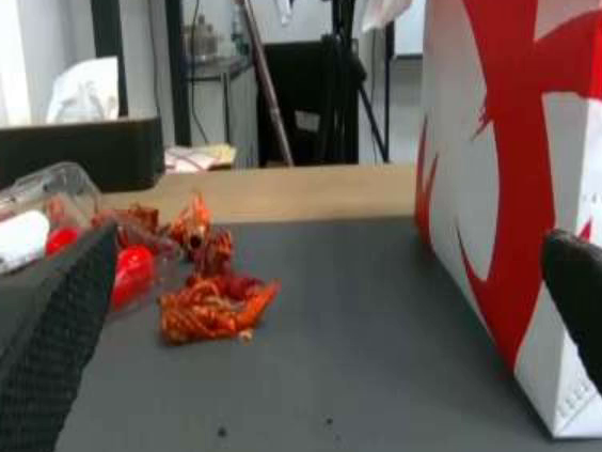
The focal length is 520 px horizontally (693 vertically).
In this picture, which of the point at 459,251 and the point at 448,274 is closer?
the point at 459,251

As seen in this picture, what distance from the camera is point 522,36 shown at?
28.1cm

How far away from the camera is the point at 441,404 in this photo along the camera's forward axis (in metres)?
0.304

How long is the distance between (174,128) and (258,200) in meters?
0.841

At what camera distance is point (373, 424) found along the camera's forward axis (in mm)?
291

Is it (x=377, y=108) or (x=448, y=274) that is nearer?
(x=448, y=274)

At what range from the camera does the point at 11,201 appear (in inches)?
19.91

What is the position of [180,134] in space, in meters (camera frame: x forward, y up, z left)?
(1.450, 0.197, 0.345)

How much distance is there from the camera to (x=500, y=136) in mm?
315

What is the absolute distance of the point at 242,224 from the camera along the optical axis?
58.5 cm

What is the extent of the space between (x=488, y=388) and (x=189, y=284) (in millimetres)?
229

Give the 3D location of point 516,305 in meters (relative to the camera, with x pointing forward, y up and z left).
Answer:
(0.307, -0.035, -0.127)

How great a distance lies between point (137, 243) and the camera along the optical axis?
47.7 cm

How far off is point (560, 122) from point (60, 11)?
86.8 cm

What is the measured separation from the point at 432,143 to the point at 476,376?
169 mm

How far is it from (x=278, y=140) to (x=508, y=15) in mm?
2512

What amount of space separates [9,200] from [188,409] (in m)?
0.320

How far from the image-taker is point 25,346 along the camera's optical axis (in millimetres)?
81

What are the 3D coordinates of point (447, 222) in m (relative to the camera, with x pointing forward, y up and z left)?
(0.415, 0.002, -0.117)

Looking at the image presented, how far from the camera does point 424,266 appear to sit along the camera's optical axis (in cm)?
46.9

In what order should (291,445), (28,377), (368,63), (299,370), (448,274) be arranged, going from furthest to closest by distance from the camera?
(368,63) > (448,274) > (299,370) > (291,445) > (28,377)

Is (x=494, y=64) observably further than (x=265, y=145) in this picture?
No

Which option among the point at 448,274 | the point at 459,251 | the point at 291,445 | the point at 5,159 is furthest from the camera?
the point at 5,159
